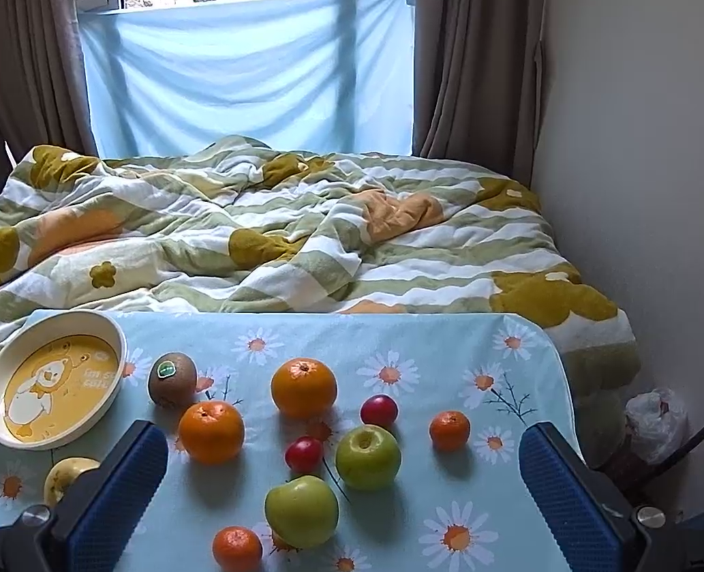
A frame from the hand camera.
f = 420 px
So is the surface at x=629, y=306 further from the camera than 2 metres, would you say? no
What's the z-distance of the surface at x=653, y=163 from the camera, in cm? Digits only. 72.7
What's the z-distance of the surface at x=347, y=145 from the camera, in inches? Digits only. 62.7
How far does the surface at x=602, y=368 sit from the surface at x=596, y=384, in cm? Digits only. 2.8
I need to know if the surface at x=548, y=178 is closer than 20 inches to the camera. no
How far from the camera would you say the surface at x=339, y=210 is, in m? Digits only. 0.939
